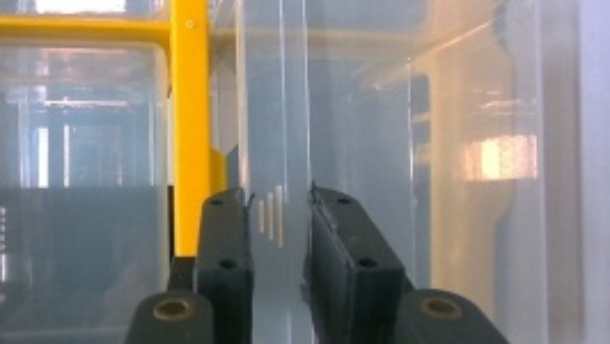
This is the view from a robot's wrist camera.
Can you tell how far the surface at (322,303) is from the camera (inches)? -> 3.4 inches
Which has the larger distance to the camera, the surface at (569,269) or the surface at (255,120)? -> the surface at (569,269)
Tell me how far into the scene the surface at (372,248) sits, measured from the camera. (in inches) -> 3.1 inches
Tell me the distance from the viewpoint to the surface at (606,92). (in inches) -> 6.1 inches
